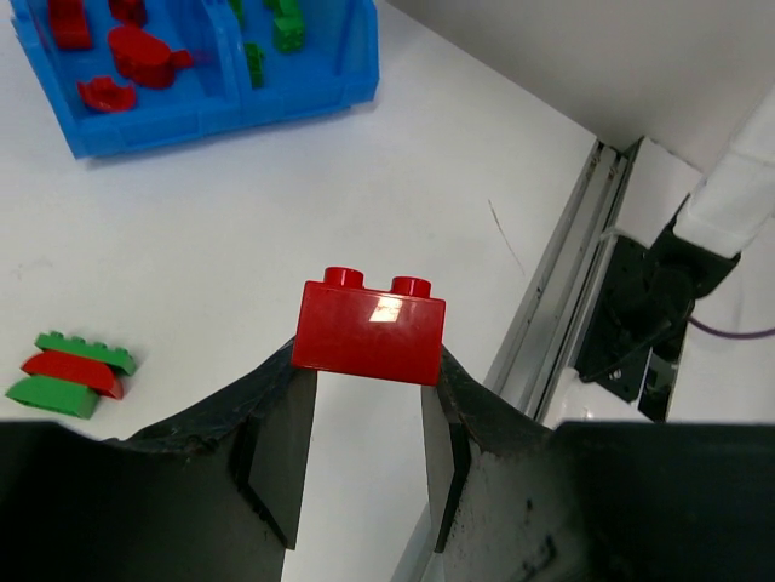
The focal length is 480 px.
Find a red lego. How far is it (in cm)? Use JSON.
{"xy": [356, 330], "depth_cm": 10.8}
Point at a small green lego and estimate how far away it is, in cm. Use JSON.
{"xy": [63, 397], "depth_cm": 33.1}
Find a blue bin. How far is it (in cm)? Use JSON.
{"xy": [340, 45], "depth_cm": 53.2}
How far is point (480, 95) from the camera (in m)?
0.63
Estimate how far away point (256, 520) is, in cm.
8.0
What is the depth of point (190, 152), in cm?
47.6
